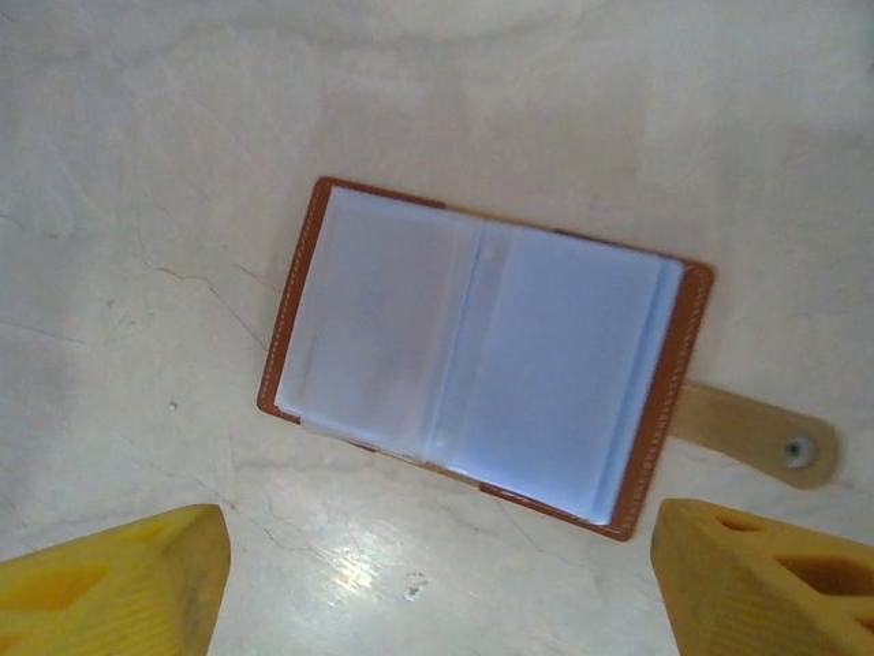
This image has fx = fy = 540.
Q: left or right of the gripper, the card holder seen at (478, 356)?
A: right
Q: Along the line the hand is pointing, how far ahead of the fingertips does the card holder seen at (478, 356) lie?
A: approximately 4.3 inches
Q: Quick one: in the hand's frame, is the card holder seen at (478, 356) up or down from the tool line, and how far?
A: down: 1.0 inches
